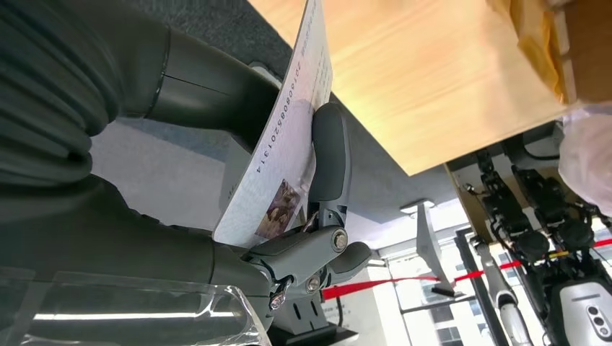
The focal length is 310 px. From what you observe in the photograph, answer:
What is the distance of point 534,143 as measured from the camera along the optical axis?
0.875m

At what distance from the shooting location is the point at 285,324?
34.93 inches

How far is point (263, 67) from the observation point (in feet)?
4.174

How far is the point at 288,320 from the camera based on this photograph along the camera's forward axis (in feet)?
2.941

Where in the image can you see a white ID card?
[289, 144]

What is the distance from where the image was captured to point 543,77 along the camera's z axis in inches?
14.62

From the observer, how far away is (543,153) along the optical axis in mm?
874

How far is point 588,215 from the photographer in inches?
61.58
